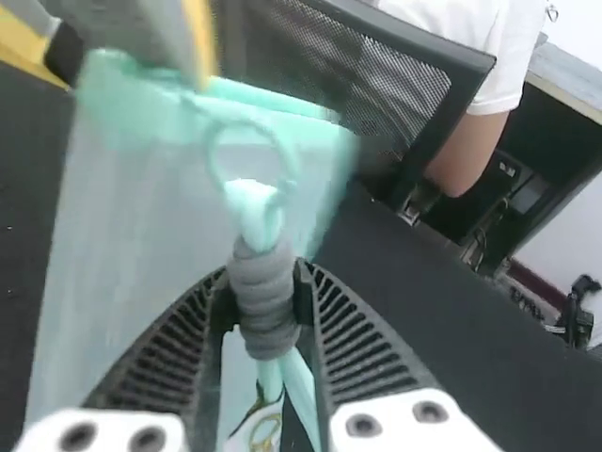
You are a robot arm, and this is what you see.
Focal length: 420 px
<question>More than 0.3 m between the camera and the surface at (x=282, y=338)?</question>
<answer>nope</answer>
